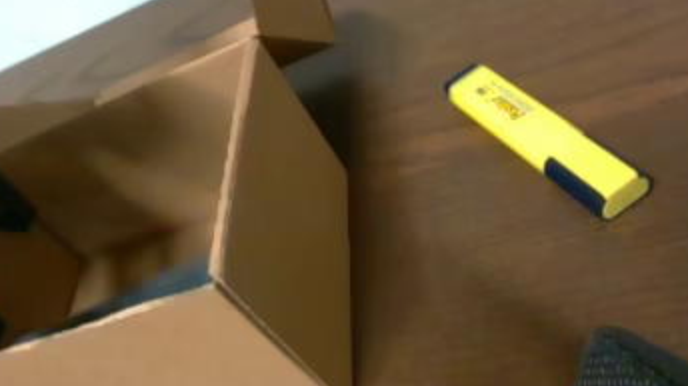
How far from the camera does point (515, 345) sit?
10.02 inches

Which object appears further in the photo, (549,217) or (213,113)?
(213,113)

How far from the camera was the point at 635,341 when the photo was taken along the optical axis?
9.2cm

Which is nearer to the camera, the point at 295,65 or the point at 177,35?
the point at 295,65

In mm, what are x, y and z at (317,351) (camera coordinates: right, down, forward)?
(-11, 59, 248)

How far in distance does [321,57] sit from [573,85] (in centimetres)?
17.6

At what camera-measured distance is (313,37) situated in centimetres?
35.9

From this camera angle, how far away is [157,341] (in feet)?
0.724

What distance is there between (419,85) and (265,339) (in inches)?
7.97

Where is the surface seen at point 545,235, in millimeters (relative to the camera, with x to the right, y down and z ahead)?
(81, 16, 279)

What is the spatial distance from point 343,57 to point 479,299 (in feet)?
0.696

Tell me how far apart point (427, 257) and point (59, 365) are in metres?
0.159

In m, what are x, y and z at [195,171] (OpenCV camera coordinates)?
(-0.082, -0.012, 0.350)

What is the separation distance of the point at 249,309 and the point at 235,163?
0.053 m

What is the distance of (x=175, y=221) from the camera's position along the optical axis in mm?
380

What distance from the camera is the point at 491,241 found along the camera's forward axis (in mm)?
289

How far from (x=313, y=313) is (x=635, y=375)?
0.585 ft

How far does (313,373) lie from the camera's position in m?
0.242

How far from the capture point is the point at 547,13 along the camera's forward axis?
367 mm

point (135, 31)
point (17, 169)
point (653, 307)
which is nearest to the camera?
point (653, 307)

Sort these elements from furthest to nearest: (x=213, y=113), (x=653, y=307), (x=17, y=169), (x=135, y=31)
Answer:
(x=135, y=31)
(x=17, y=169)
(x=213, y=113)
(x=653, y=307)

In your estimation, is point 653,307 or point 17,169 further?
point 17,169

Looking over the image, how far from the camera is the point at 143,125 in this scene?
1.070ft
